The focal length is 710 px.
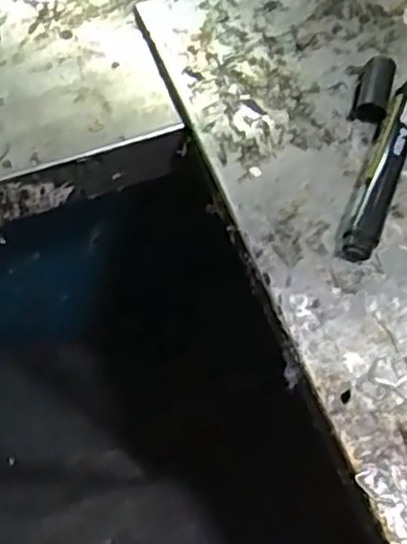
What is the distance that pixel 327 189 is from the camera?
36.9 centimetres

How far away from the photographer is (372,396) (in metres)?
0.32

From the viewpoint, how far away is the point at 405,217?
1.185 ft

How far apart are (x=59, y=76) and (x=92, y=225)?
0.510 feet

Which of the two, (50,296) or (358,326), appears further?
(50,296)

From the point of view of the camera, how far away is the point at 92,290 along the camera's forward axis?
1.835 ft

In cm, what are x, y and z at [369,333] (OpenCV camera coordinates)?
(7.6, 2.8, 33.4)

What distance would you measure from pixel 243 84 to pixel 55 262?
0.751 feet

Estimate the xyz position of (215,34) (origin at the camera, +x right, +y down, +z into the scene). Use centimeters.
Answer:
(0.7, -14.1, 41.8)

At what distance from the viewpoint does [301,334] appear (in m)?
0.33

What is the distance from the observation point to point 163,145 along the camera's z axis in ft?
1.31

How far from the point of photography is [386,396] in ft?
1.05

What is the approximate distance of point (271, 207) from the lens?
0.36 m

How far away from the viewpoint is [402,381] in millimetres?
324

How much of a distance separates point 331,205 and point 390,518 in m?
0.15

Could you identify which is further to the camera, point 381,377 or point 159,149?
point 159,149

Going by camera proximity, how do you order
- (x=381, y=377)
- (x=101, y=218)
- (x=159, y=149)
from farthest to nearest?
1. (x=101, y=218)
2. (x=159, y=149)
3. (x=381, y=377)

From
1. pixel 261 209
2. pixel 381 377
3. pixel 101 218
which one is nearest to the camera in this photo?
pixel 381 377

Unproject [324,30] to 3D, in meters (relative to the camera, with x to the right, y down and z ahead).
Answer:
(0.072, -0.143, 0.420)

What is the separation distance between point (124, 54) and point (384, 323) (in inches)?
8.50

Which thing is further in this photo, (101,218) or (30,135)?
(101,218)

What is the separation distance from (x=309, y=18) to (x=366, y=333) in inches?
7.92

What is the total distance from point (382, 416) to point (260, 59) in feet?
0.69
